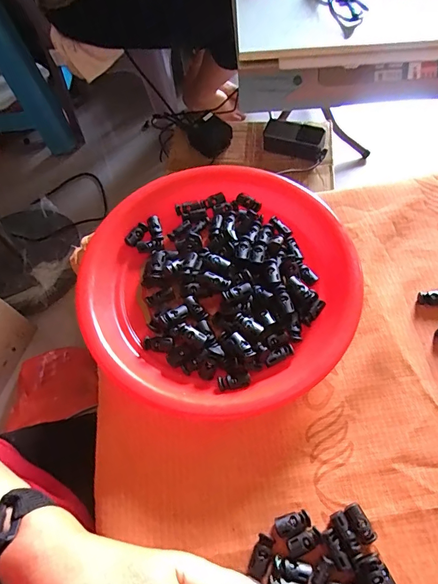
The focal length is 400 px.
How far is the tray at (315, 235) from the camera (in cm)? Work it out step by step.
Endpoints: (76, 291), (364, 291)
Actual size: about 28.0 cm
Size in pixels = 364 - 76 = 288 px
Distance from the camera = focal length * actual size / size in pixels = 400 * 28.0 / 288 = 38.9 cm
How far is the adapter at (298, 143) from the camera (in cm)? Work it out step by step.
Endpoints: (263, 132), (324, 146)
Actual size: about 14.1 cm
Size in pixels = sqrt((324 - 263)^2 + (146 - 132)^2) = 63 px
Distance from the camera = focal length * actual size / size in pixels = 400 * 14.1 / 63 = 89.5 cm
